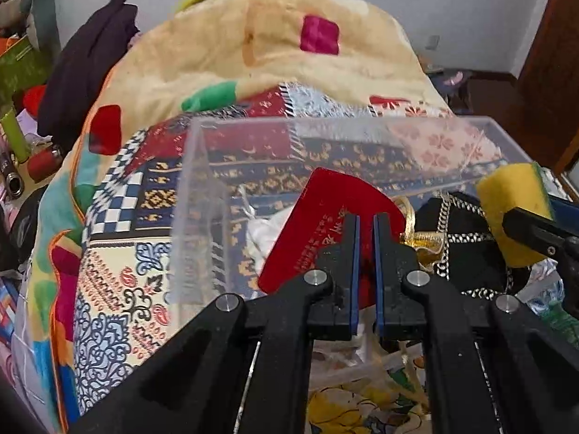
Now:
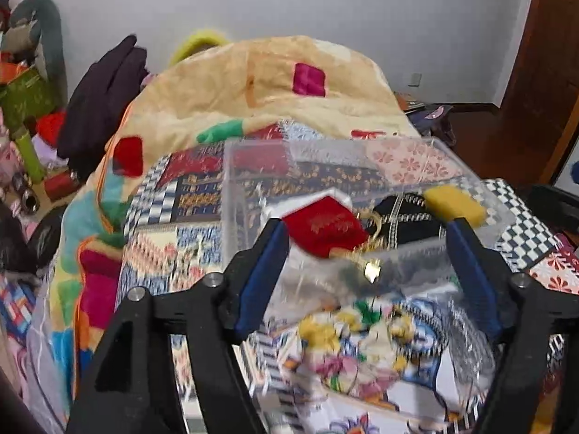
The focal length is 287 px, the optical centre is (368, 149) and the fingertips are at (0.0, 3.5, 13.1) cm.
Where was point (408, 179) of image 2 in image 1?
[441, 163]
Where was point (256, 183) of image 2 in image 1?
[243, 175]
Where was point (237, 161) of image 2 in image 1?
[219, 141]
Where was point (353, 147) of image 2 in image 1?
[372, 117]
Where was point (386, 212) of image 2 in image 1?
[428, 226]
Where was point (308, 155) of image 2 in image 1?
[317, 128]
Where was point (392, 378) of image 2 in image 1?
out of view
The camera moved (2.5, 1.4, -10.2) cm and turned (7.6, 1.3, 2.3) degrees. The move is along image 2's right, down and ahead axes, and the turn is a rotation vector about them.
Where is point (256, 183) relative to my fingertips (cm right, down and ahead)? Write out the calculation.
In image 1: (243, 175)
Lens distortion: small
Corrected for the turn = (243, 175) rotated by (-7.6, -1.3, -2.3) degrees = (234, 220)
Parallax in y = 220 - 183 = 37 px
Pixels from centre = 220 - 149 = 71 px
Depth = (focal length * move down - pixels from centre * move ahead) / parallax = (287 * 1.4 - 71 * (-10.2)) / 37 = (401.8 - (-724.2)) / 37 = 1126 / 37 = 30.4 cm
Right of the camera ~ -12.7 cm
Down from the camera ~ 3.9 cm
Offset = (right, down, depth) - fingertips = (-12.7, 3.9, 30.4) - (0.0, 3.5, 13.1) = (-12.7, 0.4, 17.3) cm
Between the fingers? no
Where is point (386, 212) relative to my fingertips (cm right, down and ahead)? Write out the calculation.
In image 1: (428, 226)
Lens distortion: small
Corrected for the turn = (428, 226) rotated by (-7.6, -1.3, -2.3) degrees = (428, 266)
Parallax in y = 266 - 212 = 54 px
Pixels from centre = 266 - 149 = 117 px
Depth = (focal length * move down - pixels from centre * move ahead) / parallax = (287 * 1.4 - 117 * (-10.2)) / 54 = (401.8 - (-1193.4)) / 54 = 1595.2 / 54 = 29.5 cm
Right of the camera ~ 1.8 cm
Down from the camera ~ 6.6 cm
Offset = (right, down, depth) - fingertips = (1.8, 6.6, 29.5) - (0.0, 3.5, 13.1) = (1.8, 3.1, 16.4) cm
Between the fingers? no
